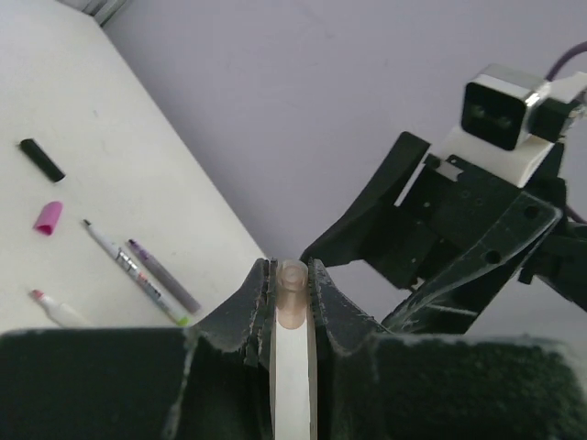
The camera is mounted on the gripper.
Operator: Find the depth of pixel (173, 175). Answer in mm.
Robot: 508
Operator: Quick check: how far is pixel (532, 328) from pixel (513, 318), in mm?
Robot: 34
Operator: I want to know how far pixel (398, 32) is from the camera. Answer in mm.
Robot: 529
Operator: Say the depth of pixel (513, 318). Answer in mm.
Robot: 590
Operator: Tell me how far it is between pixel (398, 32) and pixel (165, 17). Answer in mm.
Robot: 381
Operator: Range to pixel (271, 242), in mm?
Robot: 639
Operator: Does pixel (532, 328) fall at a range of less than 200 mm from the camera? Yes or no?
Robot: no
